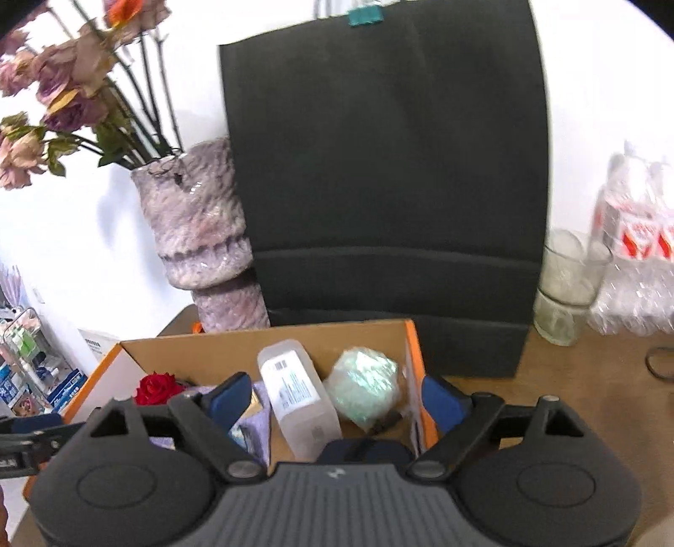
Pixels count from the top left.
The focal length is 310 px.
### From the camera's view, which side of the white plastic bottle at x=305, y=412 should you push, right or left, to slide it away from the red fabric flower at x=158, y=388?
left

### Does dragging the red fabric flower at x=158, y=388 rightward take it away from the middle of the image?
no

